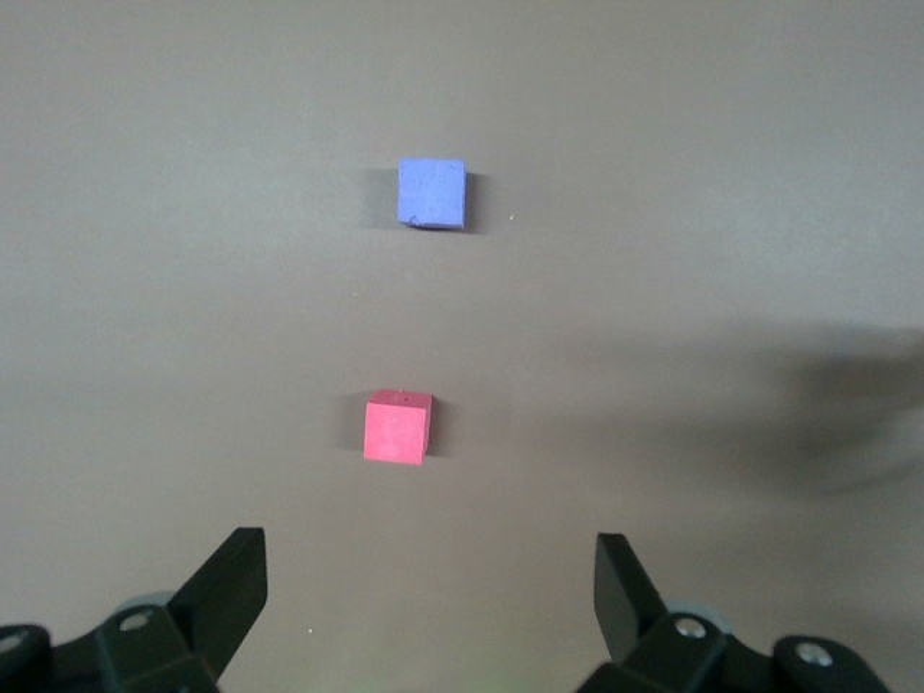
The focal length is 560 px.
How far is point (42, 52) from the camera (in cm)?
56.4
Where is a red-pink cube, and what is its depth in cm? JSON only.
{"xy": [397, 428], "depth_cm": 55.7}
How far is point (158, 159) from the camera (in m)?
0.579
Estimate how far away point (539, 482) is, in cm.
62.4
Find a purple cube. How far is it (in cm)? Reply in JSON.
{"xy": [432, 192], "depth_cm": 52.0}
